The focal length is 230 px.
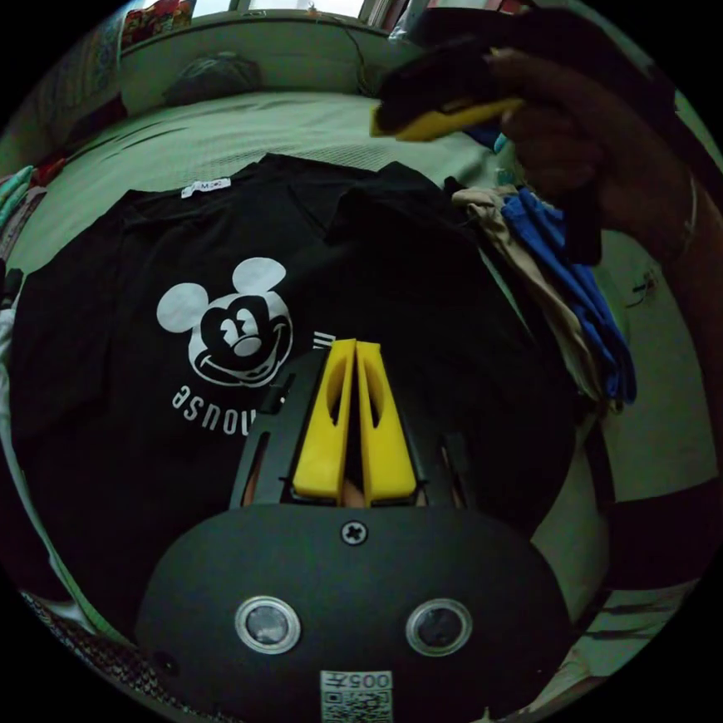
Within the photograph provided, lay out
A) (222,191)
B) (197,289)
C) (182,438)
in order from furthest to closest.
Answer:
(222,191)
(197,289)
(182,438)

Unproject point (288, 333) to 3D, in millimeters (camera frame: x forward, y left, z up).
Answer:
(205, 66, 25)

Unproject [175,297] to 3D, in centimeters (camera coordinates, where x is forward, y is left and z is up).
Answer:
(18.0, 18.3, 6.1)

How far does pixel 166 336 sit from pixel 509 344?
15.19 inches

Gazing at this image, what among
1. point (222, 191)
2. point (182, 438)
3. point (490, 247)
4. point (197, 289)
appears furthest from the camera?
point (490, 247)

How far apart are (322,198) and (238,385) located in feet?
0.89

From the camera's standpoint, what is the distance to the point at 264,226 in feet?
0.78

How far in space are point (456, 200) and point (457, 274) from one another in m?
0.14

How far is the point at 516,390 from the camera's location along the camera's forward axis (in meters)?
0.25

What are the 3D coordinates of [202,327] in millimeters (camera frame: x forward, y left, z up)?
(180, 144, 31)

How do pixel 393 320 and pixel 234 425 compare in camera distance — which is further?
pixel 393 320

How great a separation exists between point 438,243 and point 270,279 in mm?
215

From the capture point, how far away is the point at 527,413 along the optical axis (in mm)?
242

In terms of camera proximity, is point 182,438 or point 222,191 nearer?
point 182,438

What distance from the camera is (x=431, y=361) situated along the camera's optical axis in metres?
0.23

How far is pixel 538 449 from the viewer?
0.761 ft

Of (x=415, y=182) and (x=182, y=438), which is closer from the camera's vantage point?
(x=182, y=438)

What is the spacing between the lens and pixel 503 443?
22.5 centimetres

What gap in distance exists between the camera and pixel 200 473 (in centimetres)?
14.5

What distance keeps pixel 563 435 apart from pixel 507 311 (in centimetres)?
19.6

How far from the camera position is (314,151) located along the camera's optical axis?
0.33 m

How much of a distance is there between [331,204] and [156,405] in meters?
0.31

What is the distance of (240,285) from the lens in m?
0.20
